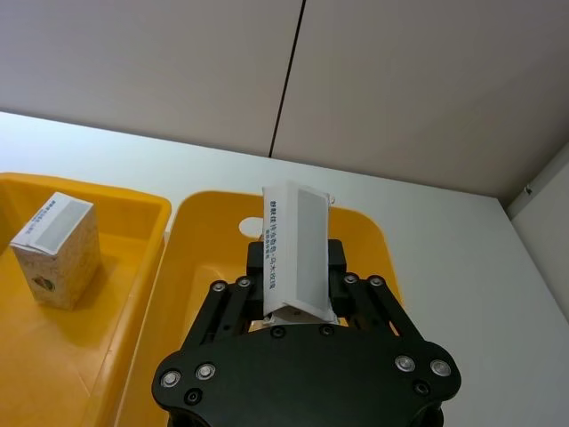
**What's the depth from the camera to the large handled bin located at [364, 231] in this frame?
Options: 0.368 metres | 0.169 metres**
0.368 metres

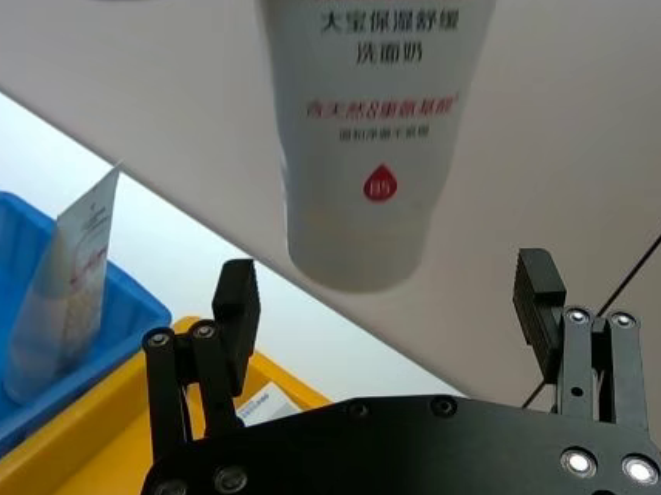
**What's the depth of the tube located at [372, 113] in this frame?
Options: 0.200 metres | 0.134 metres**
0.134 metres

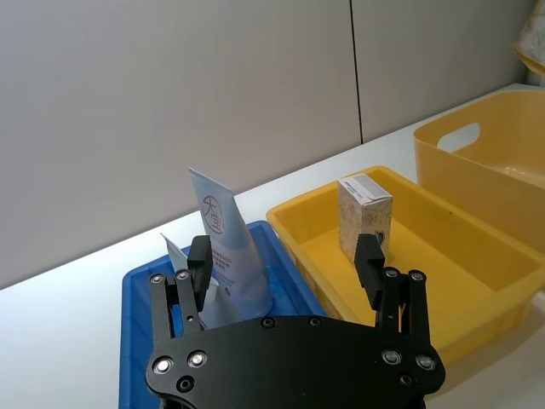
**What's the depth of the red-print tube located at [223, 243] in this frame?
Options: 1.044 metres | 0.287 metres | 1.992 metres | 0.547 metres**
0.287 metres

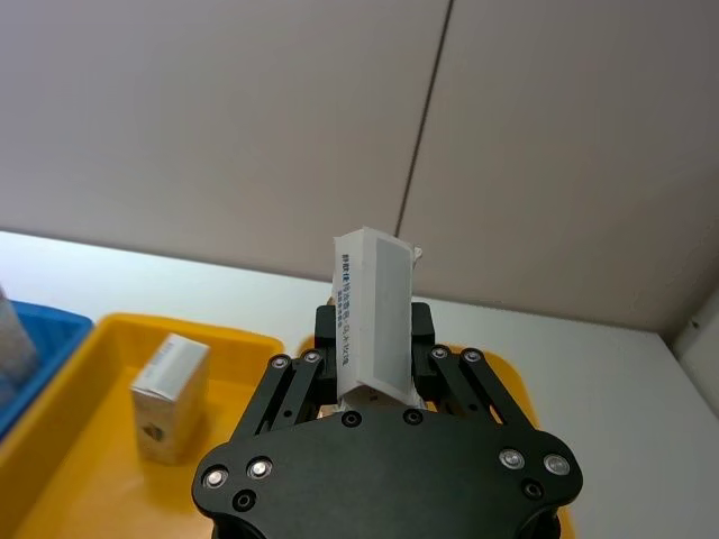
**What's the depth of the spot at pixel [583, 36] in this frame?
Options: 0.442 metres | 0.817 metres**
0.442 metres

